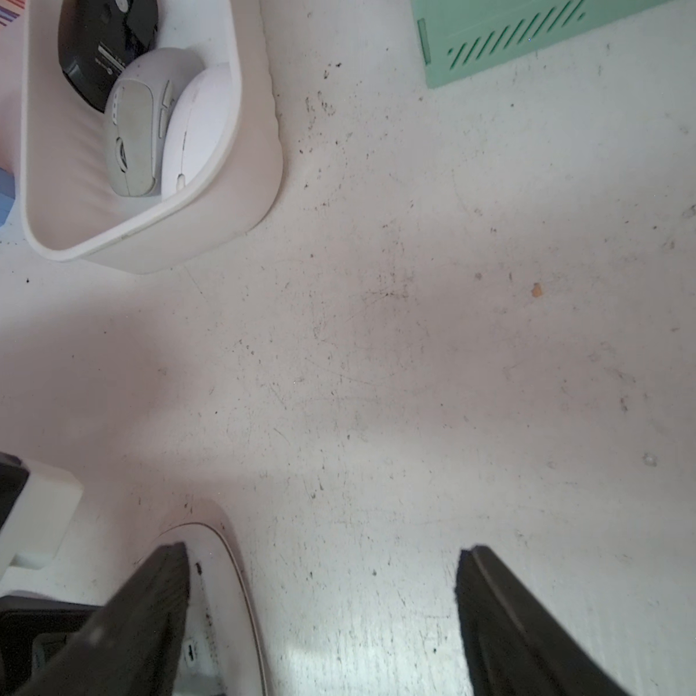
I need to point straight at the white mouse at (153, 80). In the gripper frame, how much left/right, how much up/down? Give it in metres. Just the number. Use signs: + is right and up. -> [-0.121, 0.120]
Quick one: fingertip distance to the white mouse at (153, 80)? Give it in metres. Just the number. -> 0.296
